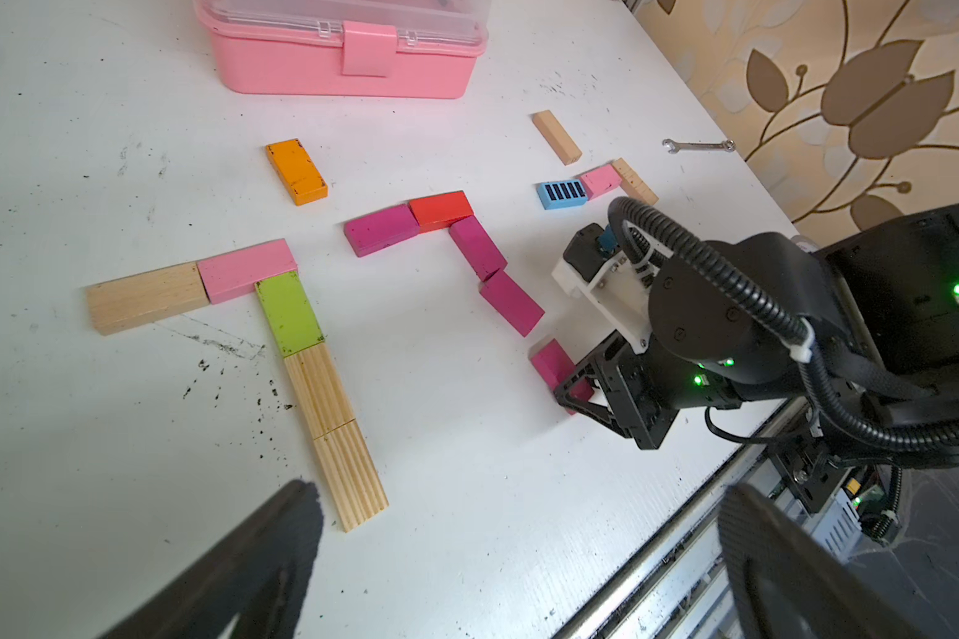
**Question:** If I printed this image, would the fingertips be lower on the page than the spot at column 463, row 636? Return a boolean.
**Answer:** False.

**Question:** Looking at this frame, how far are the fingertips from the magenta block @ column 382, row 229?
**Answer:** 0.314 metres.

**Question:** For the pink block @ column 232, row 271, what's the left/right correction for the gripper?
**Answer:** 0.214 metres to the left.

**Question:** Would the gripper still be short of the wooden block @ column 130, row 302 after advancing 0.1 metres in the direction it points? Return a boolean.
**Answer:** True

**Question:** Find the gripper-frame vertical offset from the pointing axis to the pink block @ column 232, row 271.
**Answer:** 0.052 metres down.

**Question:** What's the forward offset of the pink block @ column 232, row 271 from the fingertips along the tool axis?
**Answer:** 0.210 metres.

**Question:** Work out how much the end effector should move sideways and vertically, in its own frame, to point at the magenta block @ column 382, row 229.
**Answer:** 0.126 metres to the left, 0.051 metres down.

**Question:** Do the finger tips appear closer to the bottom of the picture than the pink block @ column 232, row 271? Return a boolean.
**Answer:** True.

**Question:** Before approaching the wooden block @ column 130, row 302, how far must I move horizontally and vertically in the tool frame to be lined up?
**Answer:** 0.260 metres to the left, 0.055 metres down.

